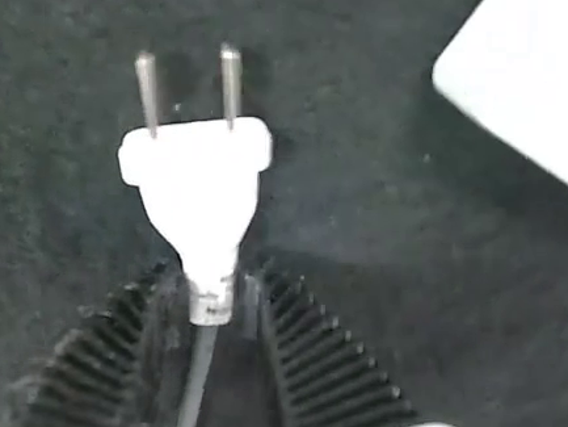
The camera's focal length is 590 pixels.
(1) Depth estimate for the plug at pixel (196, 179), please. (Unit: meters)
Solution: 0.099 meters
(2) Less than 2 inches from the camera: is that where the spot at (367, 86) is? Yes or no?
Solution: no
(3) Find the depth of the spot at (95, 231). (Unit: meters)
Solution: 0.111 meters
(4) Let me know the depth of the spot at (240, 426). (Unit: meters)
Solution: 0.135 meters
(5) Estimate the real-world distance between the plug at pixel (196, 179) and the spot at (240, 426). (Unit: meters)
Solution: 0.064 meters
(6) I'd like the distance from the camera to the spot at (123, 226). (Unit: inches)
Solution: 4.4 inches
